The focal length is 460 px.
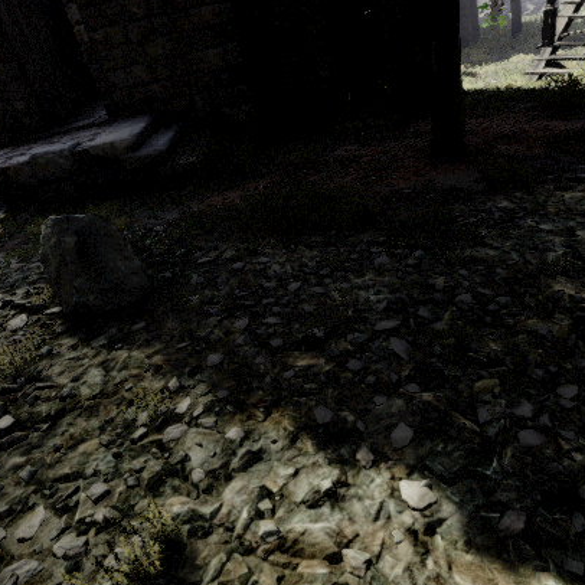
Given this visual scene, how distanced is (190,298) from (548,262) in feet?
10.1

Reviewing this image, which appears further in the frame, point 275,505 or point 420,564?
point 275,505

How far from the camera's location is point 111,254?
445 centimetres

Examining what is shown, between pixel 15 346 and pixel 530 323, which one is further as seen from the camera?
pixel 15 346

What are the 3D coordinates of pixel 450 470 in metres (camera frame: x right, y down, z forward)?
(0.80, 0.88, 2.40)

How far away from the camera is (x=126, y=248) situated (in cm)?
451

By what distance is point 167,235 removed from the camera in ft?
20.3

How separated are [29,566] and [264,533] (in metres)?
1.11

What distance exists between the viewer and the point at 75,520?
98.9 inches

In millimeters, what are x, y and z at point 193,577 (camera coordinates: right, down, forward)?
(-427, 1224, 2158)

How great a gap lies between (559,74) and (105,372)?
14421 mm

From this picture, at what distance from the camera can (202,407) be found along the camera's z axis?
10.1 ft

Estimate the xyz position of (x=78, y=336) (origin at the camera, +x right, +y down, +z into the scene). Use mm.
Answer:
(-1880, 358, 4169)

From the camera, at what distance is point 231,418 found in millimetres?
2964

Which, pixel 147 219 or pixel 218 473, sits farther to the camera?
pixel 147 219

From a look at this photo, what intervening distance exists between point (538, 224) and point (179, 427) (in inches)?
155

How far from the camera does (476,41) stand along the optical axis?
20565 mm

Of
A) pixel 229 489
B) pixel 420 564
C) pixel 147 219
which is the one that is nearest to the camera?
pixel 420 564

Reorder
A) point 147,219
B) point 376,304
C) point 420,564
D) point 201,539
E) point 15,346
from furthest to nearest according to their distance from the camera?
point 147,219 → point 15,346 → point 376,304 → point 201,539 → point 420,564

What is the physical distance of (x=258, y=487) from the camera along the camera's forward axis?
2.50m

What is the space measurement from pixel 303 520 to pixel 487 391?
52.3 inches

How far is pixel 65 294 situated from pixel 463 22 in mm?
24355

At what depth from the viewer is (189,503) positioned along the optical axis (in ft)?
8.15
